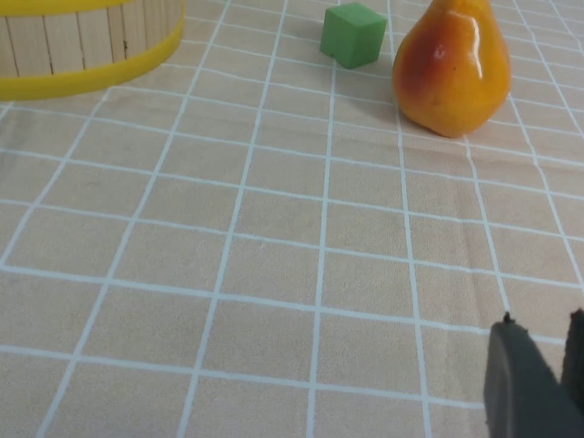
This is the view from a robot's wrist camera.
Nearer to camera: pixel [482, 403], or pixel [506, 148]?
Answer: Comparing pixel [482, 403] and pixel [506, 148], the smaller distance from the camera belongs to pixel [482, 403].
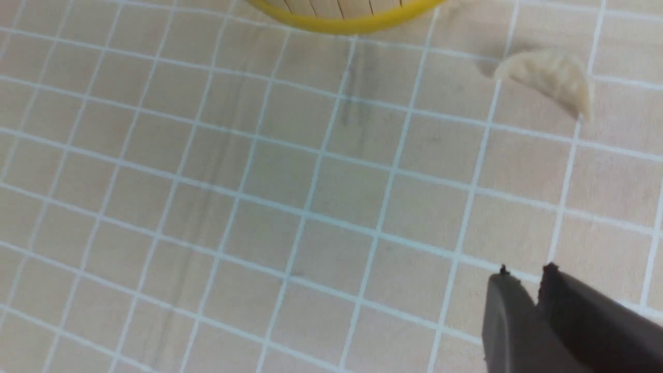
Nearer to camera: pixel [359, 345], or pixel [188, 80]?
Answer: Comparing pixel [359, 345] and pixel [188, 80], the smaller distance from the camera belongs to pixel [359, 345].
